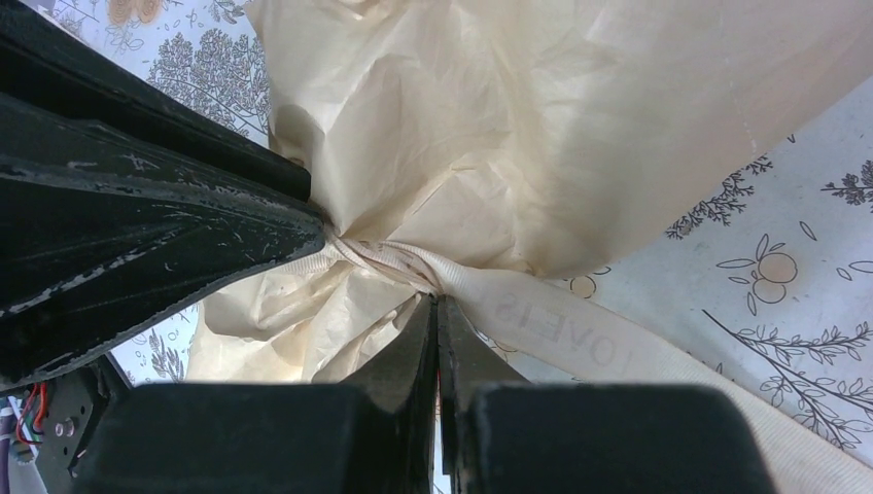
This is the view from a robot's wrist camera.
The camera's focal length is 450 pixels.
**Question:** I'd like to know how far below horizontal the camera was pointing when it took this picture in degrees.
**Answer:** About 61°

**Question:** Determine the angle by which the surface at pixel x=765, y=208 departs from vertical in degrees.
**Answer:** About 90°

